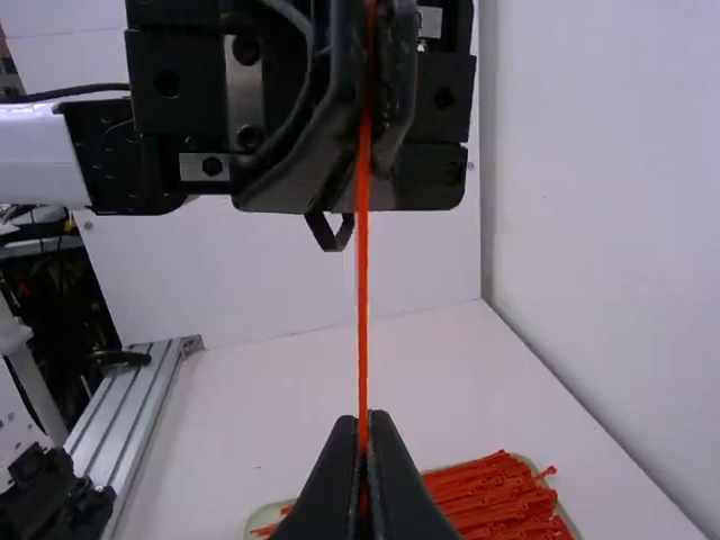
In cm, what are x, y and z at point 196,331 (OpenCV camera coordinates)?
(-34.3, 11.6, 91.4)

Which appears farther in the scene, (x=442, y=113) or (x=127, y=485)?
(x=127, y=485)

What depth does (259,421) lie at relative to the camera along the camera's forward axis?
2.351 ft

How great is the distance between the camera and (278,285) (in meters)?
0.905

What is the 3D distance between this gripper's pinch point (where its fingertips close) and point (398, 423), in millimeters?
618

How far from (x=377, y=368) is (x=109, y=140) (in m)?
0.666

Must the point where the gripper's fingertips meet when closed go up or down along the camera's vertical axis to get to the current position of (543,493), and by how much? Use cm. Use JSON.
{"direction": "down", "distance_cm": 22.8}

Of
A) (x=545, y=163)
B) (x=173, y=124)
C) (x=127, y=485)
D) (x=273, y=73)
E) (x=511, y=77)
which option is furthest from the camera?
(x=511, y=77)

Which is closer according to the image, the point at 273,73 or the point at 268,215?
the point at 273,73

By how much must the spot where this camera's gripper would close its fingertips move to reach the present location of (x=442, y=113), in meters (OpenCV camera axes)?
(0.026, -0.089, 0.052)

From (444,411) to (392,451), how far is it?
25.89 inches

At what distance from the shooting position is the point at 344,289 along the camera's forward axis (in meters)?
0.936

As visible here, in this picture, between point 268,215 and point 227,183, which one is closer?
point 227,183

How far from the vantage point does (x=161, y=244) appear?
2.734ft

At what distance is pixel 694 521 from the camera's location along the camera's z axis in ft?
1.679

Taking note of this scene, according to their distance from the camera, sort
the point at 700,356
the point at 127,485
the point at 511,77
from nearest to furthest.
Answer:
the point at 700,356 < the point at 127,485 < the point at 511,77

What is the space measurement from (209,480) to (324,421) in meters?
0.185

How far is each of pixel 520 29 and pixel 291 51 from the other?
0.741m

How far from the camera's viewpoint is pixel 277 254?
88.0 centimetres

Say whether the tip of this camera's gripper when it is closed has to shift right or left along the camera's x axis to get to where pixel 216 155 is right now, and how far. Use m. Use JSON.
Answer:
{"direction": "left", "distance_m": 0.047}

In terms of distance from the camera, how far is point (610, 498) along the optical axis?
0.528 meters

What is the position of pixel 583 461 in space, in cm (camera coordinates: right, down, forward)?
(29.4, 24.7, 58.0)

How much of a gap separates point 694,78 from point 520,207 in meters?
0.384

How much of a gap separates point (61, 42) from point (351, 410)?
29.33 inches

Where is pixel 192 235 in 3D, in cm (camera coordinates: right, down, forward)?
(-32.0, -7.5, 83.7)

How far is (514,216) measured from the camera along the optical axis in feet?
2.740

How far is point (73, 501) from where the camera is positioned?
20.74 inches
